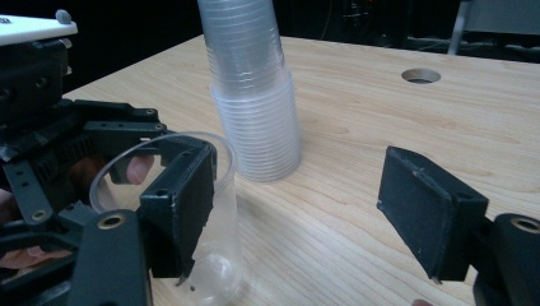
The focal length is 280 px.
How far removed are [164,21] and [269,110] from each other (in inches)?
44.08

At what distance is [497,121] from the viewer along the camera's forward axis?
0.952 feet

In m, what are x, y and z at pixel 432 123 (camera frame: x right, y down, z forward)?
(0.179, -0.033, 0.304)

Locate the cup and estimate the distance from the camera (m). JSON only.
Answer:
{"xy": [223, 255], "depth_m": 0.164}

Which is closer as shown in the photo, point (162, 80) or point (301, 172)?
point (301, 172)

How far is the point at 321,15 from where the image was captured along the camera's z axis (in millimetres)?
1529

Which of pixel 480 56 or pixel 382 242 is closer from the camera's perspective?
pixel 382 242

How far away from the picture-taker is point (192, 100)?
433mm

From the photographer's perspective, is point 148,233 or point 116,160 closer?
point 148,233

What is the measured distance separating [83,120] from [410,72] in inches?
16.29

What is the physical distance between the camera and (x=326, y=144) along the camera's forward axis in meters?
0.301

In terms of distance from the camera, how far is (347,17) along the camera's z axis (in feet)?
5.502

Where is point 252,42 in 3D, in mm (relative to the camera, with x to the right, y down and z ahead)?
(-12, -78, 195)

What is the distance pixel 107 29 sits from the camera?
975 mm

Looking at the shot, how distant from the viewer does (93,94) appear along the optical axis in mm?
504

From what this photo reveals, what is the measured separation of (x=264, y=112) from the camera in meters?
0.220

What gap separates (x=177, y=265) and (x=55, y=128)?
13.7 centimetres

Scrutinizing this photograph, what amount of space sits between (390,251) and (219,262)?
121 millimetres
